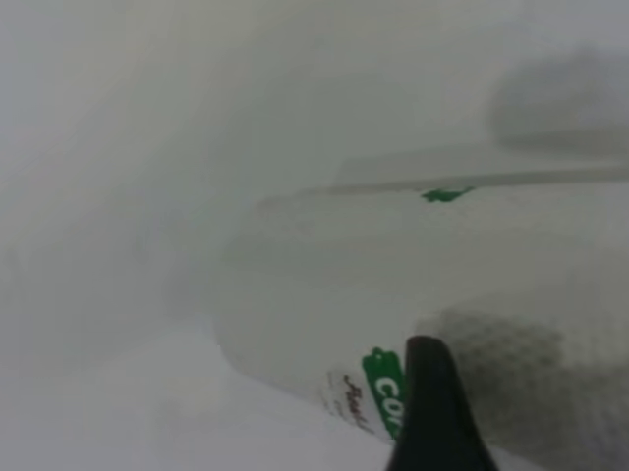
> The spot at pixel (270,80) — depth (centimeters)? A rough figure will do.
Approximately 22 centimeters.
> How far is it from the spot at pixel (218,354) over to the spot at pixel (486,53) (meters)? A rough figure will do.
Approximately 0.15 meters.
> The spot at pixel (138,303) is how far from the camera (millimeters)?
Approximately 265 millimeters.
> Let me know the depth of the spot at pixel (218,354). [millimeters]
Approximately 251 millimeters.
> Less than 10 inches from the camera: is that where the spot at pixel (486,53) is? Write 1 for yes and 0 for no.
1
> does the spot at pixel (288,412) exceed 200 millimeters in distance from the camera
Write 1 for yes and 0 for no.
1
